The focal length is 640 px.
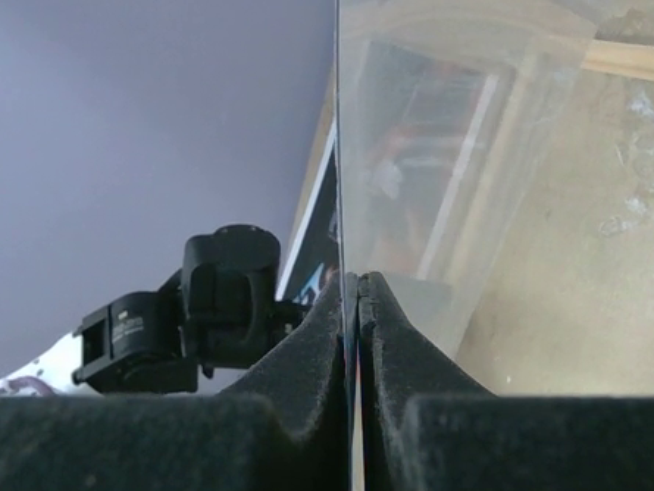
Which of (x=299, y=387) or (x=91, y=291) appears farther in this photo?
(x=91, y=291)

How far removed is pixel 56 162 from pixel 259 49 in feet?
1.003

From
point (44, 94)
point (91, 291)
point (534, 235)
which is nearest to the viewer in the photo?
point (534, 235)

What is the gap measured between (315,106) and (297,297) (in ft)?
0.935

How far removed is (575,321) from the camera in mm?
460

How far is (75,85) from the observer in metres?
0.804

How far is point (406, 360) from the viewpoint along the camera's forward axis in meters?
0.091

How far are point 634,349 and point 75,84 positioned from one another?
2.300 ft

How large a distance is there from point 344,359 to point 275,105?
2.798 feet

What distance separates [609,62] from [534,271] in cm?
17.0

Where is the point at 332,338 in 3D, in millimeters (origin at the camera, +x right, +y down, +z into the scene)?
(1, 14, 100)

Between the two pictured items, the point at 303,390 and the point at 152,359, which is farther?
the point at 152,359

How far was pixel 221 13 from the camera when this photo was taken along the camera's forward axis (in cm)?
85.4

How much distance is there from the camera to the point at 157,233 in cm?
89.2

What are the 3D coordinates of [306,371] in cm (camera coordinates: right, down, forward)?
(-0.3, 1.7, 8.7)

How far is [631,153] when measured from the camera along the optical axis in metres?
0.436

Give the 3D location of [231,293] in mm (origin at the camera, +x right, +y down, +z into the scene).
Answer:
(-68, 34, 466)

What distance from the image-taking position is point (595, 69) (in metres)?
0.472

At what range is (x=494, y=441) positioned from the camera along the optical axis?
33mm

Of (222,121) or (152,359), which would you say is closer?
(152,359)

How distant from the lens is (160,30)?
82.8 cm

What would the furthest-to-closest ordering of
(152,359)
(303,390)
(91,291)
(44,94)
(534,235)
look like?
(91,291)
(44,94)
(534,235)
(152,359)
(303,390)

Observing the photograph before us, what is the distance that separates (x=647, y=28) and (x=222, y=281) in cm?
35.3
